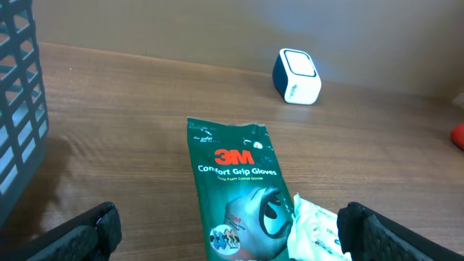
The distance separating the small white scanner box near (295,75) and the packet near (243,196) is roughly 33.9 cm.
Width-wise, the small white scanner box near (295,75) comes in at 10.9 cm.
The packet near (243,196) lies at roughly 28.7 cm from the camera.
